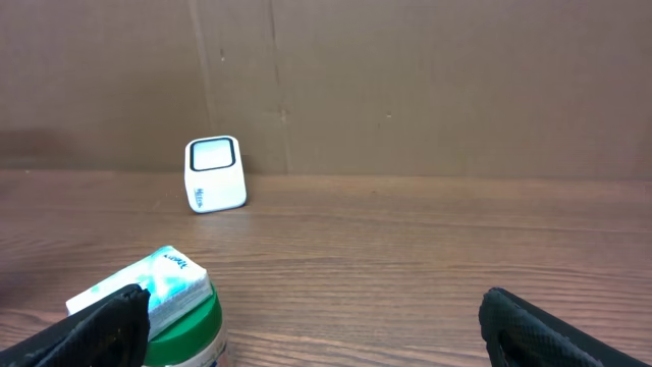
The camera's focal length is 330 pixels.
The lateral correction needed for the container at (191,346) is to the left.
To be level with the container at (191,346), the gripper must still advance eight centimetres.
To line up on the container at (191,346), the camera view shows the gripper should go down.
